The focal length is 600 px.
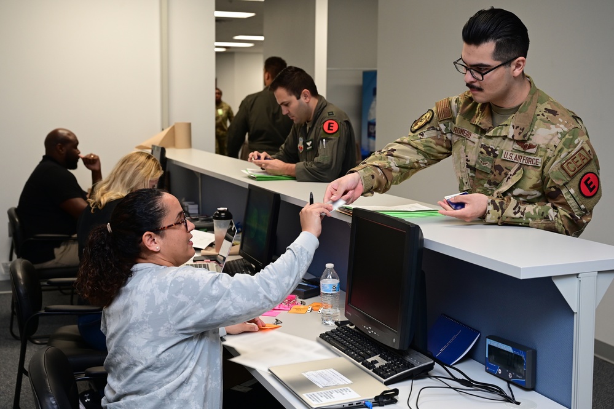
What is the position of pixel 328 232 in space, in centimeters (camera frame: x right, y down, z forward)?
(9, 12, 248)

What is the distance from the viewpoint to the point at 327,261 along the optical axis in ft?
8.21

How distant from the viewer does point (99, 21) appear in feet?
16.0

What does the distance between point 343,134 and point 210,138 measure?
2.30m

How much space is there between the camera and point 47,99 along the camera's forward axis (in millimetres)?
4773

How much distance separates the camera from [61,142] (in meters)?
4.21

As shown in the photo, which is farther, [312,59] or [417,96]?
[312,59]

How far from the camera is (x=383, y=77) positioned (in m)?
5.04

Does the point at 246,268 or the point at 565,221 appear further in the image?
the point at 246,268

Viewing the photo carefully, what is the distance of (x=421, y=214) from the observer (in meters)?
1.87

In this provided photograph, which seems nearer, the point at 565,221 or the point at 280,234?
the point at 565,221

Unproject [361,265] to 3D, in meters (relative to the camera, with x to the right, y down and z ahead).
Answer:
(0.17, 0.19, 1.83)

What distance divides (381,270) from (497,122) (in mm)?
613

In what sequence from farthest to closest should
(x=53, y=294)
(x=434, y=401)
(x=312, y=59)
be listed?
(x=312, y=59) → (x=53, y=294) → (x=434, y=401)

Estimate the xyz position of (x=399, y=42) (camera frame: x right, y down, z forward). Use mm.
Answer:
(742, -1307, 4828)

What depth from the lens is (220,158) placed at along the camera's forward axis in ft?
13.5

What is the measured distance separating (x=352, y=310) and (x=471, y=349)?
37 cm

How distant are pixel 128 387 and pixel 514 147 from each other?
129cm

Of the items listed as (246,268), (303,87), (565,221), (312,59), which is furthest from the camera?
(312,59)

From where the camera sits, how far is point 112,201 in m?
2.81

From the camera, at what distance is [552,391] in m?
1.44

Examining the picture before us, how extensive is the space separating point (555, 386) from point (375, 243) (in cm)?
59

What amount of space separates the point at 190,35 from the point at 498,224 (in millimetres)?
4011
